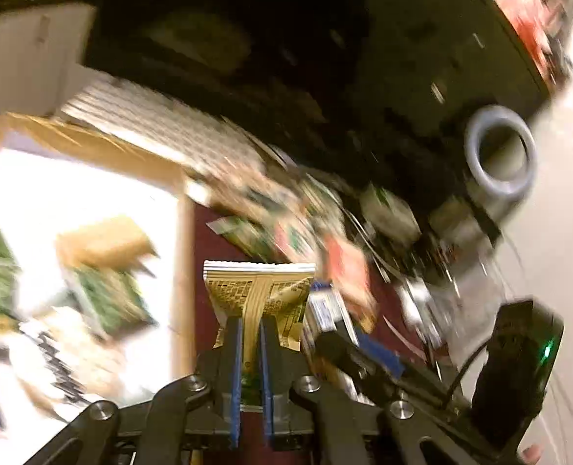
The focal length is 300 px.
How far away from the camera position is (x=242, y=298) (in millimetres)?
123

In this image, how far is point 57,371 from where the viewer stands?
0.391 ft

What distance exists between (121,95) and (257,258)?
0.931ft

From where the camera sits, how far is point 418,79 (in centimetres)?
38.7

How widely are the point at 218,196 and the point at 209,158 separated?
0.213ft

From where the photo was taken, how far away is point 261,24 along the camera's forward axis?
0.316 meters

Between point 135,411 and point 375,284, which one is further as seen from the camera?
point 375,284

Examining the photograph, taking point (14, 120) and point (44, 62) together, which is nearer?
point (14, 120)

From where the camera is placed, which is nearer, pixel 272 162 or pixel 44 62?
pixel 272 162

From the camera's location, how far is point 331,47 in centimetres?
34.6

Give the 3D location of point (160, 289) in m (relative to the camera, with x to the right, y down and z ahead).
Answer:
(-0.101, 0.046, 0.225)

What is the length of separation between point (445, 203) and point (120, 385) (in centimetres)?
54.9

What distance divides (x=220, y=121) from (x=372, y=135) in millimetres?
234

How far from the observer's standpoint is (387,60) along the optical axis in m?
0.368

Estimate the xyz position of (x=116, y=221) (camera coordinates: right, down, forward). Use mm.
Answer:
(-130, -10, 206)

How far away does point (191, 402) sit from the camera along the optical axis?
0.066m

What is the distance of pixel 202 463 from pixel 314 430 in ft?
0.483

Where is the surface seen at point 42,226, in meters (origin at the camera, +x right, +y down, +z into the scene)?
(-0.202, -0.008, 0.190)

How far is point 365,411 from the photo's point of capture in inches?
2.73

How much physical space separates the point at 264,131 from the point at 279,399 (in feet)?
1.343

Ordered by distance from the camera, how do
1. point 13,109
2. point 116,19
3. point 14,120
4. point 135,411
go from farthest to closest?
1. point 13,109
2. point 116,19
3. point 14,120
4. point 135,411

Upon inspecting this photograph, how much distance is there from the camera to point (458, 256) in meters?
0.474

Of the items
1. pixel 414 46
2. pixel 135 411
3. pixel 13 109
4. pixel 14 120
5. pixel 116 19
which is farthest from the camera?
pixel 13 109
